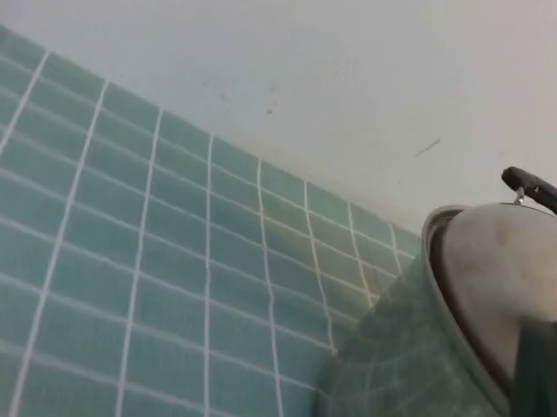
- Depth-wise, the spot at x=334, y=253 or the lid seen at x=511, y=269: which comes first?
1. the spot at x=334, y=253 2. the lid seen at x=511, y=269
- 2
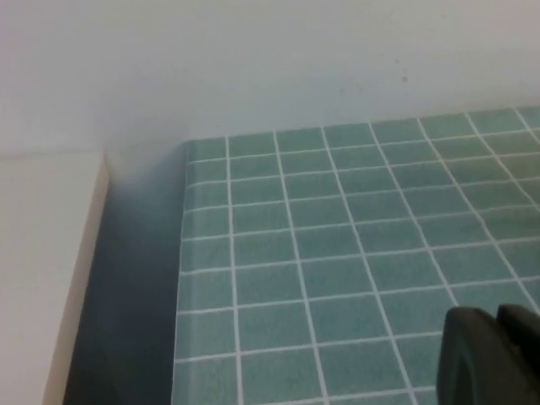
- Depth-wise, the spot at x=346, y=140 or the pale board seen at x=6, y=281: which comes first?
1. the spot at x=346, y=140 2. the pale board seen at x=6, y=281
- 2
